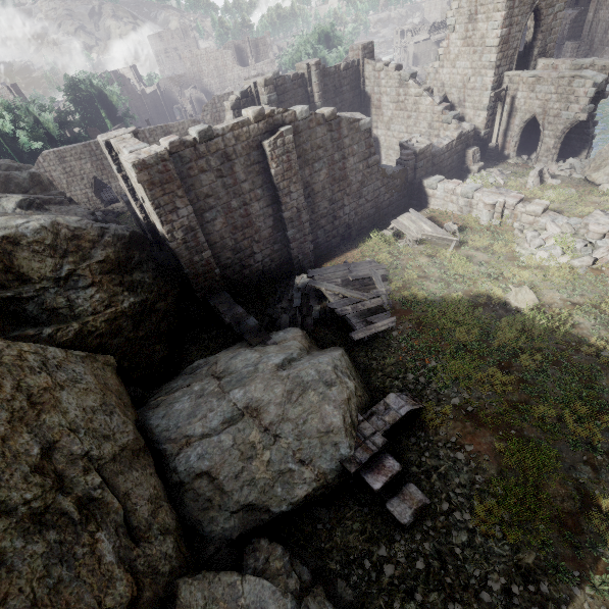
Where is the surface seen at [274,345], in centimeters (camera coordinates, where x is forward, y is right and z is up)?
(1151, -103, -144)

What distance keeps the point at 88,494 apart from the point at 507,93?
30827 millimetres

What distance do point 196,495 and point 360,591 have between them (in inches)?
171

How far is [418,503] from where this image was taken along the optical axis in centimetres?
764

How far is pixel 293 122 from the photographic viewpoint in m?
13.7

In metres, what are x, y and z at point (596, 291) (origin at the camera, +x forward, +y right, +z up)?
(11.93, 10.78, 0.49)

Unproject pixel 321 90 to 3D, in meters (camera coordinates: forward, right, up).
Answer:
(23.55, 1.26, 15.38)

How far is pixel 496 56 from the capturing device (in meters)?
21.4

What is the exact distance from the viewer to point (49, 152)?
1161 inches

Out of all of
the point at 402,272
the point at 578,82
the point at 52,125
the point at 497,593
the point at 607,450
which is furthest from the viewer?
the point at 52,125

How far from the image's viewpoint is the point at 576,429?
8.17m

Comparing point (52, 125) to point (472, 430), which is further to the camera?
point (52, 125)

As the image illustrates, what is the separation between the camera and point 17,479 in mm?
5758

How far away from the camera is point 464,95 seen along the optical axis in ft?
80.2

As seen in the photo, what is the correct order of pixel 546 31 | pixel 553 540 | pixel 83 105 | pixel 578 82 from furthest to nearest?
1. pixel 83 105
2. pixel 546 31
3. pixel 578 82
4. pixel 553 540

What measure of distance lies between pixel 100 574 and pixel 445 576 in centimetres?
662

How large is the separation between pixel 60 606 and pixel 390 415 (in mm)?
7399

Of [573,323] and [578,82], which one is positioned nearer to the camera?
[573,323]

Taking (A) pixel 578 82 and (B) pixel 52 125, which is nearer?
(A) pixel 578 82

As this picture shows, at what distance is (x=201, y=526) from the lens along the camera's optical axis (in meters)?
7.97

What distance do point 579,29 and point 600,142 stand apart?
35236mm

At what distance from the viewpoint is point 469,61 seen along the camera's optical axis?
2305 centimetres

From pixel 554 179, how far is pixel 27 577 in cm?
2695
